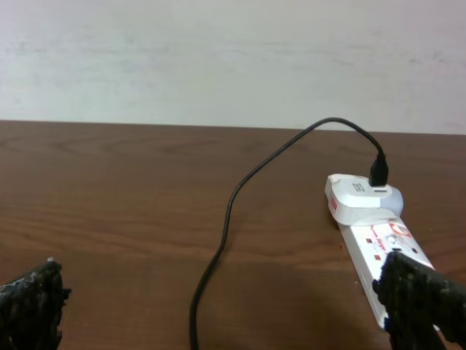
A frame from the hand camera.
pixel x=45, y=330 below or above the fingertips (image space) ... below
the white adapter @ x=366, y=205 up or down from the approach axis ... down
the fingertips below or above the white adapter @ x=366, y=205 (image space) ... below
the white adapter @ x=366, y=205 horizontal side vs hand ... right
